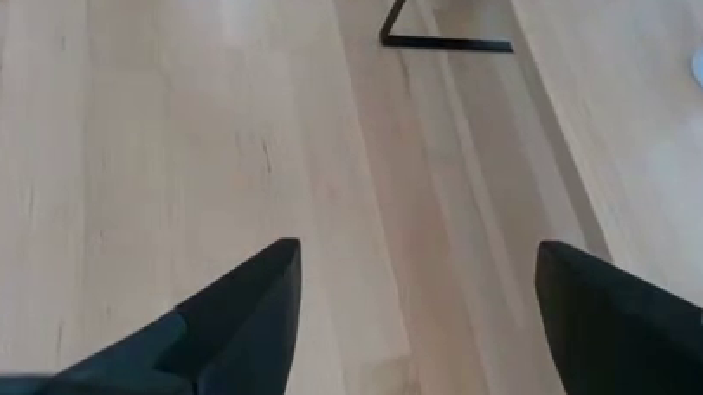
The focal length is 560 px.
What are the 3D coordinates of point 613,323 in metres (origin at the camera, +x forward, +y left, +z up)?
(0.079, -0.038, -0.018)

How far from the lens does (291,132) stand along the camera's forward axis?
0.40 m

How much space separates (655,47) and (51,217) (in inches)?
14.78

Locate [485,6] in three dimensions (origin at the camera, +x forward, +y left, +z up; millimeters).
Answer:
(533, -131, 187)

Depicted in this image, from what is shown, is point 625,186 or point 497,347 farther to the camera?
point 497,347

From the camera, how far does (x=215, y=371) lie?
0.07 m

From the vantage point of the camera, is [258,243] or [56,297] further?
[258,243]

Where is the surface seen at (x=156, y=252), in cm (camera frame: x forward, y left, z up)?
(33.4, 11.5, -3.2)

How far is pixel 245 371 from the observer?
2.96 inches

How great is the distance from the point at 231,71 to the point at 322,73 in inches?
2.78

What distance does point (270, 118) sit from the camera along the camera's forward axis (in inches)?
15.75

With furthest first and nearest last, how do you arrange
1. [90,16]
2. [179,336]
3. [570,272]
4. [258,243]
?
[90,16] > [258,243] > [570,272] > [179,336]

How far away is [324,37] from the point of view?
1.475ft

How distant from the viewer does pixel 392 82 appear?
45.1 centimetres

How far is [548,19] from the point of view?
31.1cm

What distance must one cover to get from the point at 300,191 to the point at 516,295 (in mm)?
172

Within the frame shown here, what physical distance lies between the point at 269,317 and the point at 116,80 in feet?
1.11

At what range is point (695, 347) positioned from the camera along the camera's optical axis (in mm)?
66

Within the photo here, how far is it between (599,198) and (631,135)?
5.2 centimetres

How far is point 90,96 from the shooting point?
0.36 m

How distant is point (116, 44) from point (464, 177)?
10.67 inches

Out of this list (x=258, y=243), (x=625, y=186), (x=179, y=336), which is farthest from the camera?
(x=258, y=243)

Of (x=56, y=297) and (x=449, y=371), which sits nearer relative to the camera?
(x=56, y=297)
